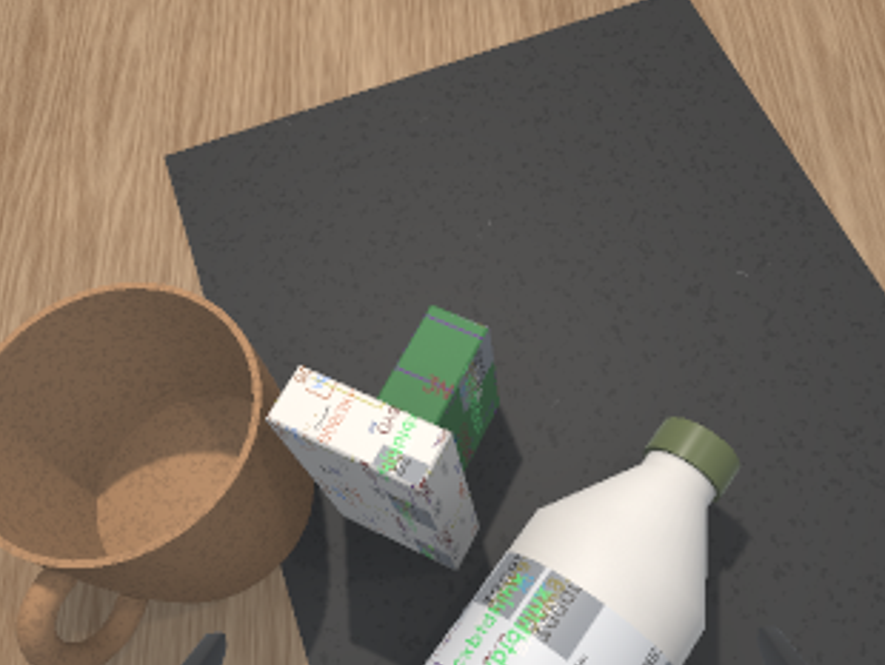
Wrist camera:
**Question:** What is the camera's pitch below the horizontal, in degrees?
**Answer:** 61°.

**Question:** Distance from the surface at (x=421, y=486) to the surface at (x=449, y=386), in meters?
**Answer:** 0.055 m.

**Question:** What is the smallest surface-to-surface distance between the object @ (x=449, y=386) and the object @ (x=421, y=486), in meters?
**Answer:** 0.007 m.

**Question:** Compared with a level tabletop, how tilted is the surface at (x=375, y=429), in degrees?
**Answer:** 0°.

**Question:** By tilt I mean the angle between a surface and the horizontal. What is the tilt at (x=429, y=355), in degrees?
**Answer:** 0°.

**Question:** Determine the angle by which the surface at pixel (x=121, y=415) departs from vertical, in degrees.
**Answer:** 7°.

